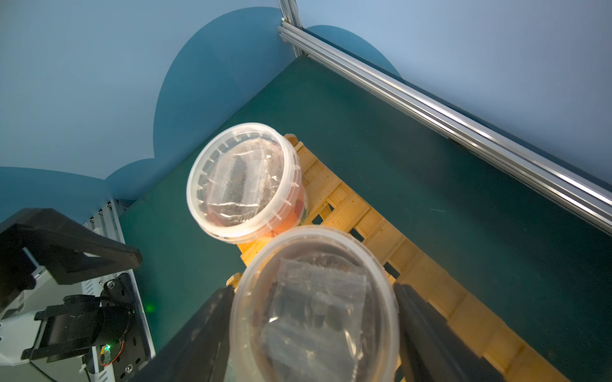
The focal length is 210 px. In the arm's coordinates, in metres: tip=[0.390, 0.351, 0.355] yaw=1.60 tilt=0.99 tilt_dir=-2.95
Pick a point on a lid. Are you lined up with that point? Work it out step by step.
Lid: at (313, 324)
Spot straight below the gripper: (308, 300)
Gap right in the picture: about 0.004 m
Gap up in the picture: about -0.008 m
Picture right, in the arm's axes = (cos(yaw), sin(yaw)) = (cos(1.60), sin(1.60)) = (-0.029, 1.000)
Picture up, in the arm's axes = (-sin(yaw), cos(yaw)) = (-1.000, -0.029)
Move = gap right * picture right + gap up * picture up = 0.004 * (-0.029, 1.000) + (-0.008) * (-1.000, -0.029) = (0.008, 0.004) m
Target = tip + move = (0.390, 0.351) + (0.008, 0.004) = (0.398, 0.355) m
Length of the move = sqrt(0.008^2 + 0.004^2) = 0.009 m
Lined up (within 0.02 m)? 0.009 < 0.02, so yes
